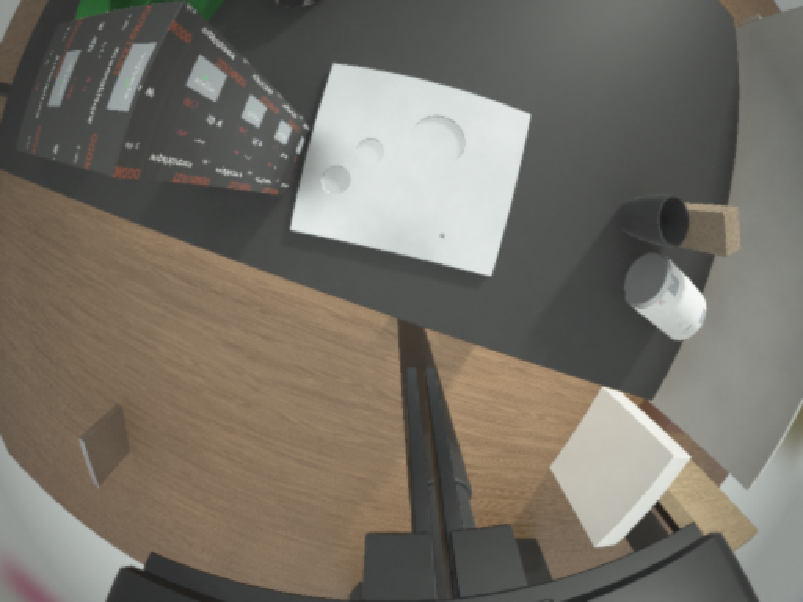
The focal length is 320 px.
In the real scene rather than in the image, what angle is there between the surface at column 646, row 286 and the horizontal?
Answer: 90 deg
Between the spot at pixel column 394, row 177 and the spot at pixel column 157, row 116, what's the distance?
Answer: 22 cm
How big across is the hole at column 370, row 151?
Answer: 3 cm
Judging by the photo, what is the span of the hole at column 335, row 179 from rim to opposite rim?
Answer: 3 cm
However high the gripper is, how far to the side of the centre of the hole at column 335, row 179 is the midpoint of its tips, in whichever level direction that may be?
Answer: 12 cm
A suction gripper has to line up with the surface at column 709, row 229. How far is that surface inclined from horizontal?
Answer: 90 deg
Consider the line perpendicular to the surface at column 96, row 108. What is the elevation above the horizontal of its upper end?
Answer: 90 deg
